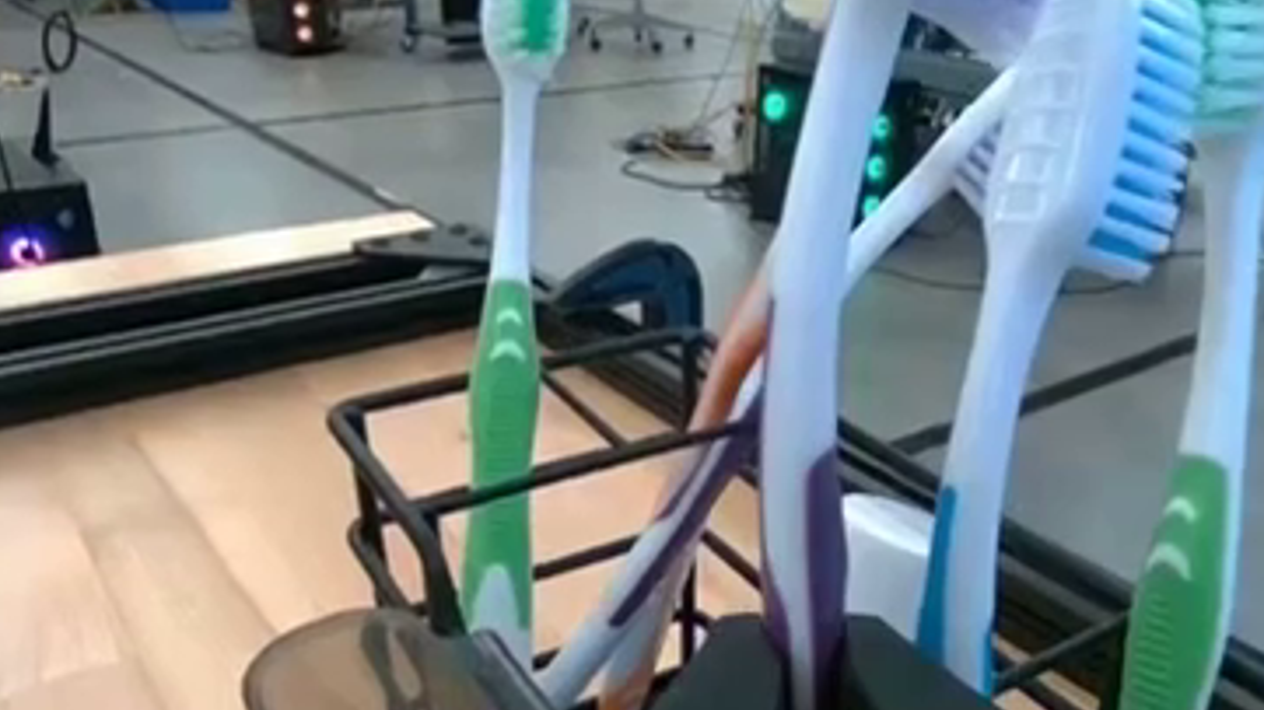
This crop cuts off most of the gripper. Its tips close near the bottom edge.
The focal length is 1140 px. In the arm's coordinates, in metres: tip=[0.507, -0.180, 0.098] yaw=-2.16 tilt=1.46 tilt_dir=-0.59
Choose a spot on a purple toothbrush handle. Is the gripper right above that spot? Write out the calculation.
Purple toothbrush handle: at (817, 554)
Spot straight below the gripper: (815, 665)
Error right in the image ~ -0.001 m
Error up in the image ~ -0.004 m
Image right, in the arm's axes = (cos(yaw), sin(yaw)) = (cos(-2.16), sin(-2.16)) = (-0.556, -0.831)
Image up, in the arm's axes = (-sin(yaw), cos(yaw)) = (0.831, -0.556)
Move = error right * image right + error up * image up = -0.001 * (-0.556, -0.831) + (-0.004) * (0.831, -0.556) = (-0.003, 0.003) m
Target = tip + move = (0.507, -0.180) + (-0.003, 0.003) = (0.504, -0.177) m
Length of the move = sqrt((-0.003)**2 + 0.003**2) = 0.004 m
Lined up (within 0.02 m)? 0.004 < 0.02, so yes
